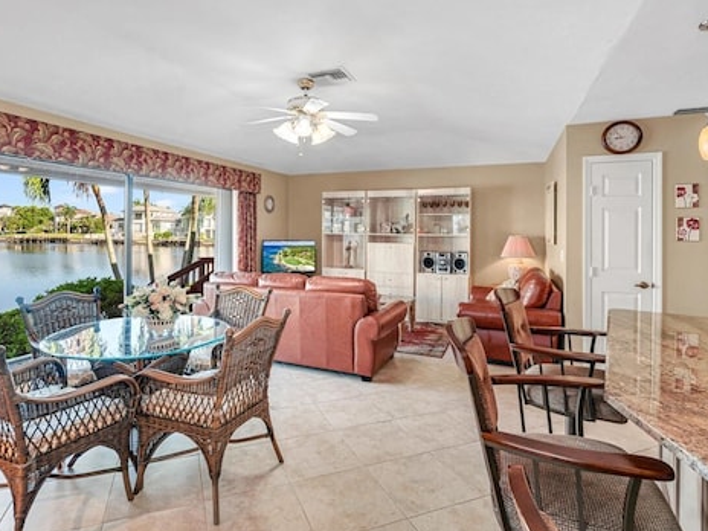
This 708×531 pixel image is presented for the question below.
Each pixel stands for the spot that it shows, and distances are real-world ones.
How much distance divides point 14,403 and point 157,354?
0.62 m

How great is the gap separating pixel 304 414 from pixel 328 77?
251 cm

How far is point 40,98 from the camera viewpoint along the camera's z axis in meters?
3.10

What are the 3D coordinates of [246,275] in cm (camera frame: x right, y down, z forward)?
(-116, 11, 433)

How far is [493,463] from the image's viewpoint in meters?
1.26

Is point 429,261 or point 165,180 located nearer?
point 165,180

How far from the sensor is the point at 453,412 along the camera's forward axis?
322 cm

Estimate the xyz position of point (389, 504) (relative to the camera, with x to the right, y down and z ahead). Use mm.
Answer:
(171, 1204, 2121)

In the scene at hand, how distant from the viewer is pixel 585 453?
1.09 metres

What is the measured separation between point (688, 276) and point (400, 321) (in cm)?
265

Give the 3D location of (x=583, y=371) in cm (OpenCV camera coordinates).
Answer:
(127, 59, 244)

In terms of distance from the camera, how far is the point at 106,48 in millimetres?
2451

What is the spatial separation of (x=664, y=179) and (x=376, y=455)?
371cm

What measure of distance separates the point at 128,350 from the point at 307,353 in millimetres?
2091

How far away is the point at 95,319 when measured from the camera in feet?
9.66

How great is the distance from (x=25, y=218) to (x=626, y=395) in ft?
14.9

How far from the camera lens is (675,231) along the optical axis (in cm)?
411

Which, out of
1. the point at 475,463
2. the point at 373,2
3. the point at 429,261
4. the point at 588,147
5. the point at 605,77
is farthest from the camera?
the point at 429,261

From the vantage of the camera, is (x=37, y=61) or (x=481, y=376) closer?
(x=481, y=376)

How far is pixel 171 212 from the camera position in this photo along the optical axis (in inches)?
202

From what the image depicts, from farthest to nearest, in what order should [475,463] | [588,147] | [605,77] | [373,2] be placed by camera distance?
[588,147] > [605,77] > [475,463] > [373,2]

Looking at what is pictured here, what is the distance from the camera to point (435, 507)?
2111mm
